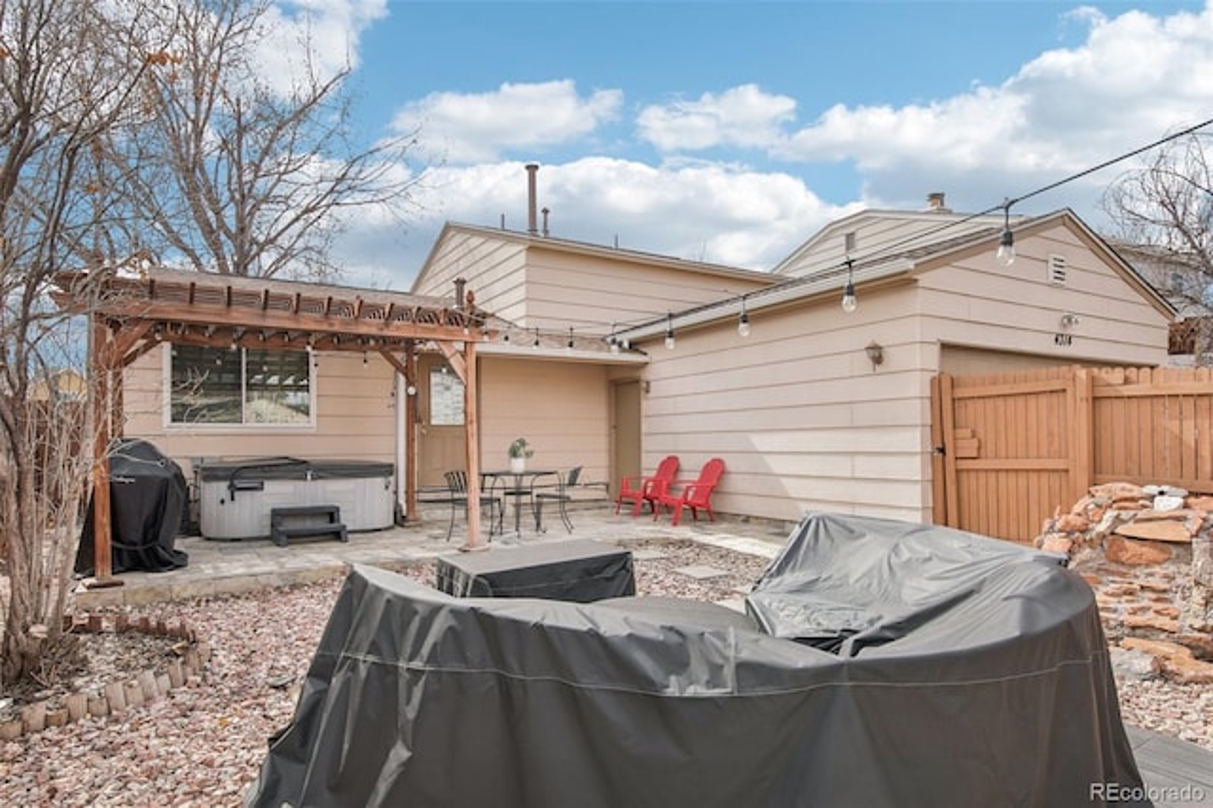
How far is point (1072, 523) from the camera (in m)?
4.490
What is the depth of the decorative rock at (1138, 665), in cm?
370.1
